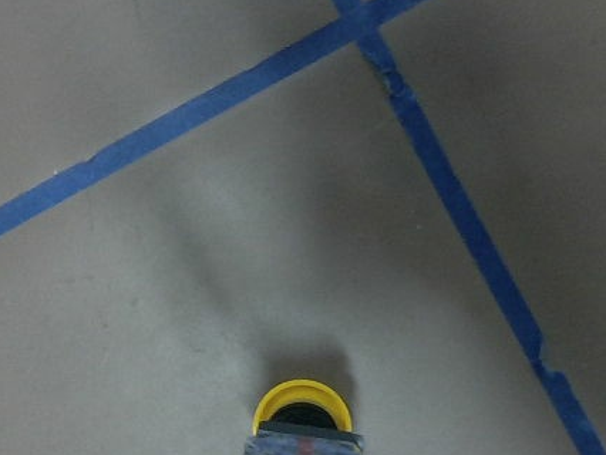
Let me know the depth of the spot at pixel (192, 276).

25.9 cm.

Tell me if the spot at pixel (40, 46) is beyond 58 cm from the camera. (yes/no)

No.

does the spot at pixel (93, 384) exceed 60 cm in distance from the camera
(yes/no)

No.

For this image, is the spot at pixel (248, 23) less than 40 cm away from the camera? (yes/no)

Yes.

depth from camera for the spot at pixel (256, 367)

26.0 cm.

I'm wondering how far the spot at pixel (93, 384) is from the spot at pixel (248, 23).

15.3 cm.

distance from camera to the spot at pixel (529, 228)?

25.7 cm.

Estimate the distance between the camera and the spot at pixel (534, 61).

25.6 cm.

